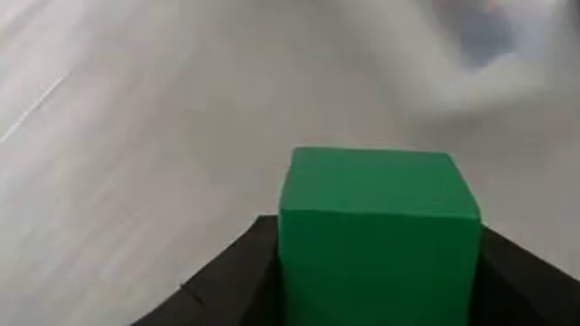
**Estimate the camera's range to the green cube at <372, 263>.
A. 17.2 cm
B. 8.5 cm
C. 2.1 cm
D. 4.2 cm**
B

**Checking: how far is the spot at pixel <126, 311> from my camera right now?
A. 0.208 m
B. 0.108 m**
A

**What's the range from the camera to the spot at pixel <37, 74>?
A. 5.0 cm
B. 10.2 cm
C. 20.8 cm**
C

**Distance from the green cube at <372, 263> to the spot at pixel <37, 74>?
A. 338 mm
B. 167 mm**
B

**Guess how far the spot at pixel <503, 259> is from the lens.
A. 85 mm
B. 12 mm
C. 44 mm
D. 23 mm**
A

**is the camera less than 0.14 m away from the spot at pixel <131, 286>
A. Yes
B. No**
B

